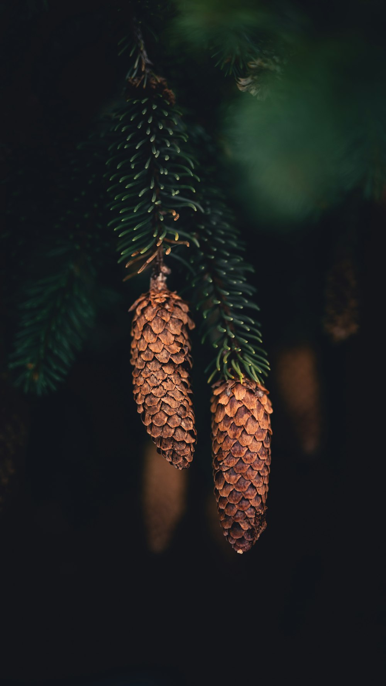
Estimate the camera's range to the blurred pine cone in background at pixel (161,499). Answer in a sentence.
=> Along the camera's viewing axis, the blurred pine cone in background at pixel (161,499) is 36.5 cm out.
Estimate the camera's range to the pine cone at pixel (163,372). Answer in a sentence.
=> Along the camera's viewing axis, the pine cone at pixel (163,372) is 24.1 cm out.
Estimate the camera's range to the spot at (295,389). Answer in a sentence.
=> Along the camera's viewing axis, the spot at (295,389) is 36.2 cm out.
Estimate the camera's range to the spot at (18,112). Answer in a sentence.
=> Along the camera's viewing axis, the spot at (18,112) is 28.8 cm out.
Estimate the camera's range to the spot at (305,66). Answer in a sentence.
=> Along the camera's viewing axis, the spot at (305,66) is 20.7 cm out.
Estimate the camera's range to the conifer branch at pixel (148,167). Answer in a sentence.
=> Along the camera's viewing axis, the conifer branch at pixel (148,167) is 25.1 cm out.
